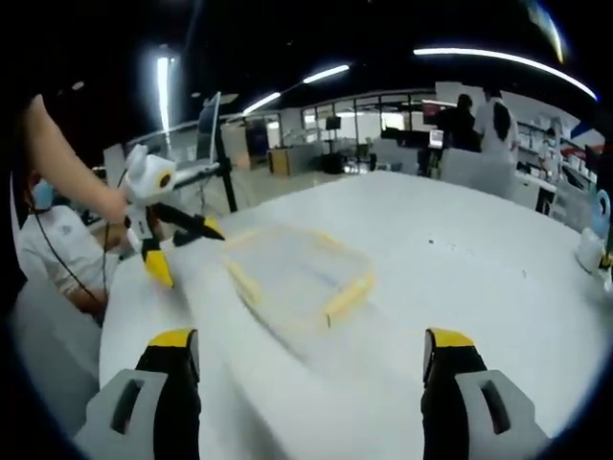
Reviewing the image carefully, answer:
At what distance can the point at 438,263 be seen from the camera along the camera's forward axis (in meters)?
0.28

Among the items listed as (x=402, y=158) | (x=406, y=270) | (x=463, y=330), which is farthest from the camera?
(x=402, y=158)

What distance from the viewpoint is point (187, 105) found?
3.47m

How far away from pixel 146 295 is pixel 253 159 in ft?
18.05

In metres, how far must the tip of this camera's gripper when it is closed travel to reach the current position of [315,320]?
0.10

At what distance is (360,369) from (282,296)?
142 mm

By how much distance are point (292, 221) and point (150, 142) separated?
18.195 feet

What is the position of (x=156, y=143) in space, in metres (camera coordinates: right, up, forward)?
(-3.894, 2.350, 3.661)

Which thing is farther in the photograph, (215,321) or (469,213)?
(469,213)

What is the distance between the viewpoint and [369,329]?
201 millimetres

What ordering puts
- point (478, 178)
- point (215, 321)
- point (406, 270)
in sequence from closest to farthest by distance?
point (215, 321)
point (406, 270)
point (478, 178)

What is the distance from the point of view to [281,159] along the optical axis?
14.706ft

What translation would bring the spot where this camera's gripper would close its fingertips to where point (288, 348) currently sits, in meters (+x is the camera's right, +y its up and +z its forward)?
(-0.033, -0.063, 0.061)

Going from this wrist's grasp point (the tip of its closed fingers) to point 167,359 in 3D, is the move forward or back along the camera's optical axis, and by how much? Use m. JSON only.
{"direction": "back", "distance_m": 0.069}

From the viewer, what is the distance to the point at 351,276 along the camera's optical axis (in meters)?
0.29

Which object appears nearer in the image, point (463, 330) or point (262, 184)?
point (463, 330)

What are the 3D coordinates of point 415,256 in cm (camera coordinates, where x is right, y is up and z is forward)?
(17.9, -3.5, 31.1)

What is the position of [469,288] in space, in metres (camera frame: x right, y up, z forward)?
(0.232, -0.077, 0.219)

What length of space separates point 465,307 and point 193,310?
1.219 feet

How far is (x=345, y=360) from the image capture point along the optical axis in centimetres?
16.9

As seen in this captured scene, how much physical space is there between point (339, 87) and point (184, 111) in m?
4.04

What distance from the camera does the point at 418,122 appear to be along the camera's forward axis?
370.7 centimetres

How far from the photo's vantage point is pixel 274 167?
4720 millimetres

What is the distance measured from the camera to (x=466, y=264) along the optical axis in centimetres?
26.5

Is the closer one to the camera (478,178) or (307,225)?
(307,225)

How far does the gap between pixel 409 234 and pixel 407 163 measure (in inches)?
116.49

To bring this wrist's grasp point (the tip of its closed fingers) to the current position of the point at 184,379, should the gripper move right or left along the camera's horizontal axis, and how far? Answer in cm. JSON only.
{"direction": "left", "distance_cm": 6.4}
